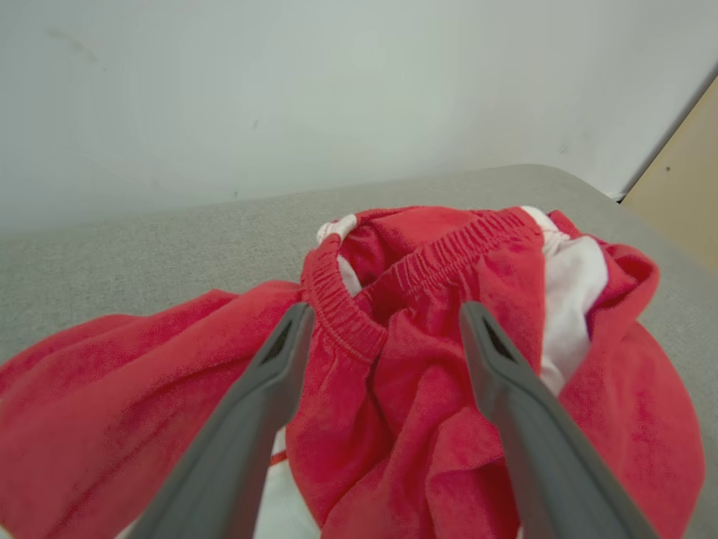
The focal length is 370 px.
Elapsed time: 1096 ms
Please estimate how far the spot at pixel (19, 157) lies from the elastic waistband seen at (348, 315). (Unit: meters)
0.387 meters.
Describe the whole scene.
A crumpled red and white garment lies in a heap on a grey surface, with a pale wall behind it. Two dark gripper fingers reach in from the bottom of the view. A tan panel is partly visible at the right edge.
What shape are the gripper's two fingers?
They are long and narrow, with blunt, squared-off tips.
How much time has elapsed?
The elapsed time is 1096 ms.
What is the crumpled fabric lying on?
The crumpled fabric is lying on a grey surface.
